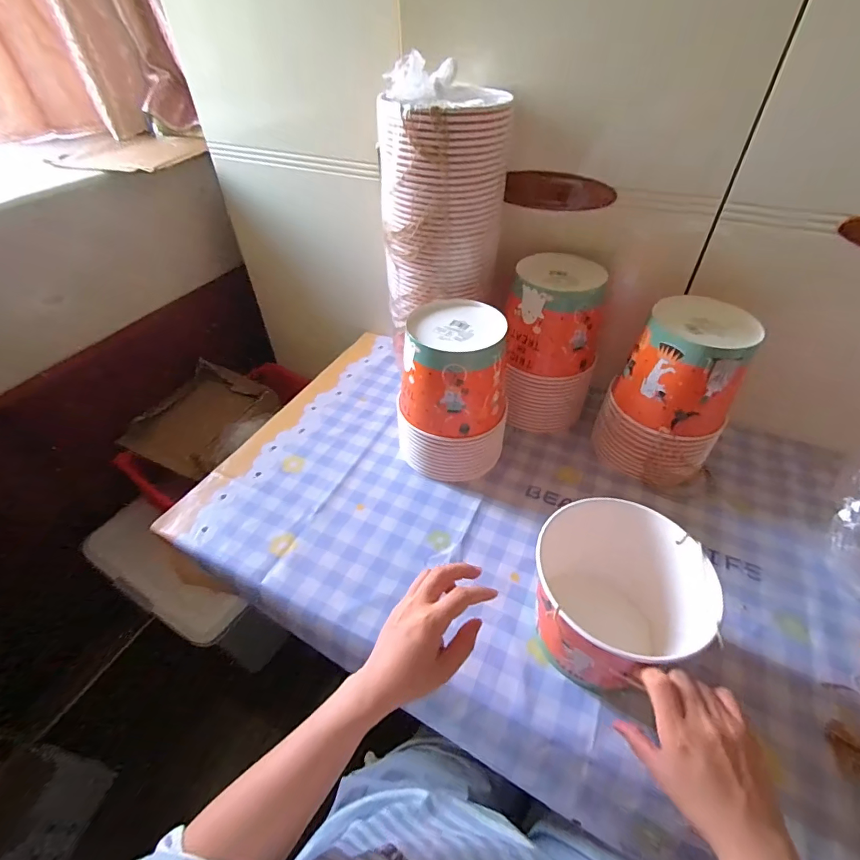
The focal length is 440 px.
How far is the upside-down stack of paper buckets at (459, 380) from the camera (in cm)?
62.9
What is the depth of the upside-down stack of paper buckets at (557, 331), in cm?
70.0
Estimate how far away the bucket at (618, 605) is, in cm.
46.0
